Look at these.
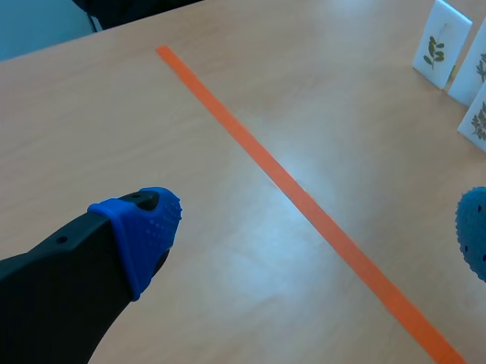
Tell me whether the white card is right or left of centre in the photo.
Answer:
right
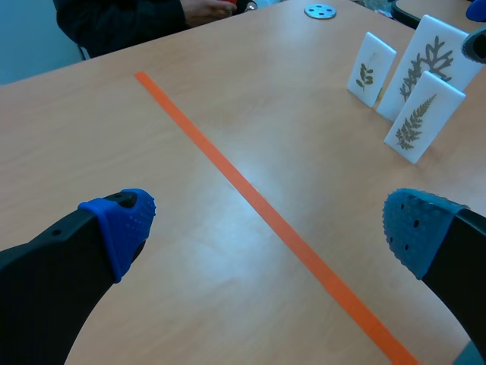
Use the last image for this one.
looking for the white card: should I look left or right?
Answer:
right
